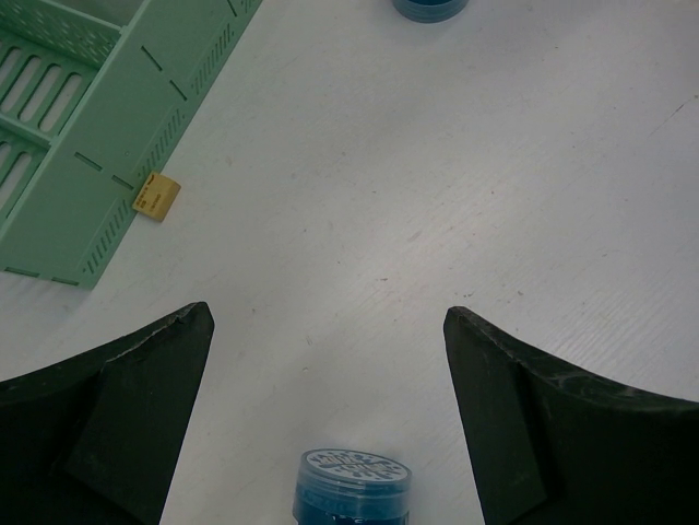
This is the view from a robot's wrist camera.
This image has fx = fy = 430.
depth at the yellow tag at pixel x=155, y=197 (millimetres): 319
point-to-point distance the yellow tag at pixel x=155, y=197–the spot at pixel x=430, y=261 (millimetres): 207
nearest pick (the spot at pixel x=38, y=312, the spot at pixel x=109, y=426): spot at pixel x=109, y=426
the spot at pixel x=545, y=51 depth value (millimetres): 314
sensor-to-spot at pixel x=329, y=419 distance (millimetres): 282
